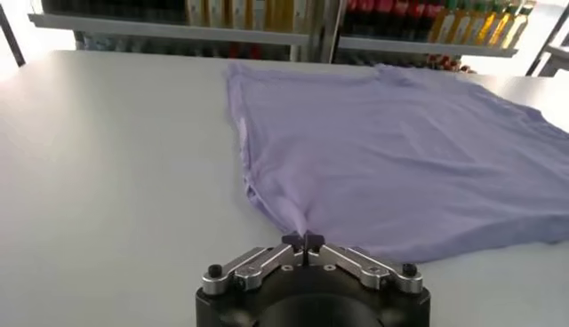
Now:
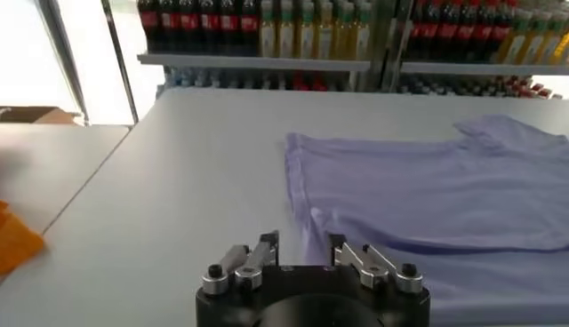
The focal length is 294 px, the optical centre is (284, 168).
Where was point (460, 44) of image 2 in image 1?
[396, 21]
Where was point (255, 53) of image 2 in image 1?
[181, 20]
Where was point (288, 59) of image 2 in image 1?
[221, 29]
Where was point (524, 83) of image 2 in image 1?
[454, 63]
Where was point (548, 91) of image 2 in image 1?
[475, 72]
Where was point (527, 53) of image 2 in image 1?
[456, 33]
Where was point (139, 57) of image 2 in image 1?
[31, 17]
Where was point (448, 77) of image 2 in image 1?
[385, 55]
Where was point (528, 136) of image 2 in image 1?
[455, 107]
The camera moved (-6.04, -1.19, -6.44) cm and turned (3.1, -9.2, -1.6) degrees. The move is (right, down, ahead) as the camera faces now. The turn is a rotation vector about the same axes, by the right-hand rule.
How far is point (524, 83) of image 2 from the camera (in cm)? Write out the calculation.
Match in image 1: (454, 63)
Lens distortion: small
Corrected for the turn = (454, 63) rotated by (-3.1, 9.2, 1.6) degrees = (523, 75)
Disparity in y = 75 - 83 = -8 px, too small to triangulate
Estimated depth ≈ 136.1 cm
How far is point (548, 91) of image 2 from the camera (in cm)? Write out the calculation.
Match in image 1: (475, 72)
Lens distortion: small
Corrected for the turn = (475, 72) rotated by (-3.1, 9.2, 1.6) degrees = (549, 85)
Disparity in y = 85 - 91 = -6 px, too small to triangulate
Estimated depth ≈ 132.9 cm
